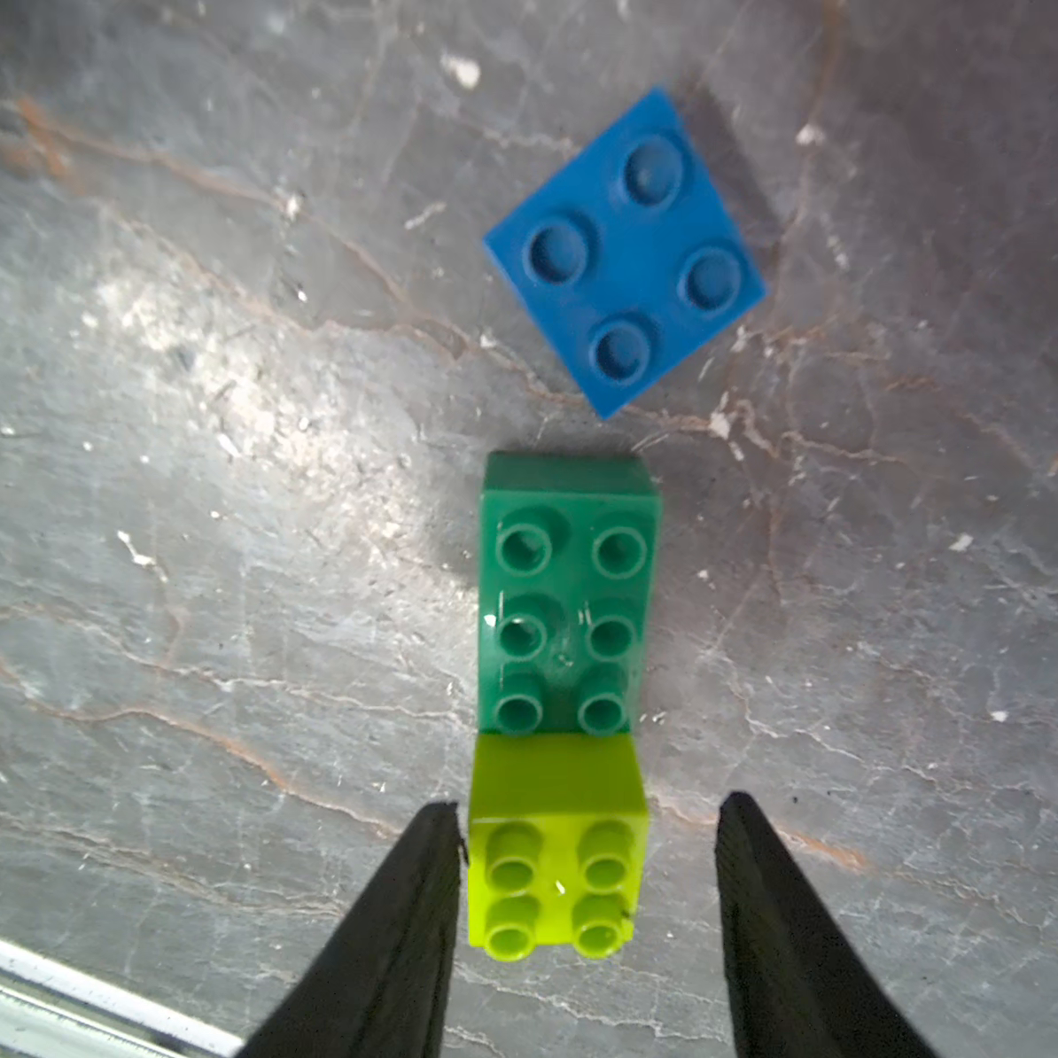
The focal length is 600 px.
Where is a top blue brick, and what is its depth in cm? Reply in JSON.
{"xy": [622, 257], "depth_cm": 8.7}
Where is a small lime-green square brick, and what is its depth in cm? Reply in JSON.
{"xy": [556, 785], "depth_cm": 10.6}
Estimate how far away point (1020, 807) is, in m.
0.169
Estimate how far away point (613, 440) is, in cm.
11.8
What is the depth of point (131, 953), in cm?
16.0
